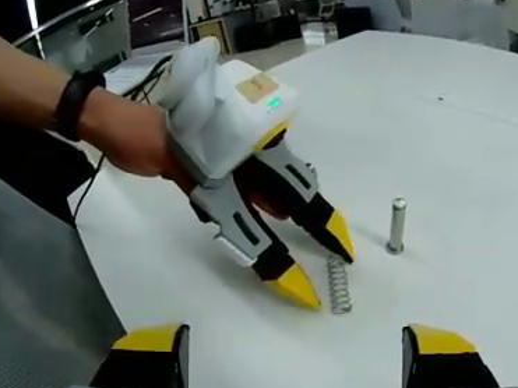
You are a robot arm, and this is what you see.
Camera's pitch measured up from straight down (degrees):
53 deg
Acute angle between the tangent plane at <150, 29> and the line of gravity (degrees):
13 deg
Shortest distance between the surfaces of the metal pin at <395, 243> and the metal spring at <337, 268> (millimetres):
39 mm
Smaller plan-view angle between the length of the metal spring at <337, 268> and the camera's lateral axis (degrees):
86 deg
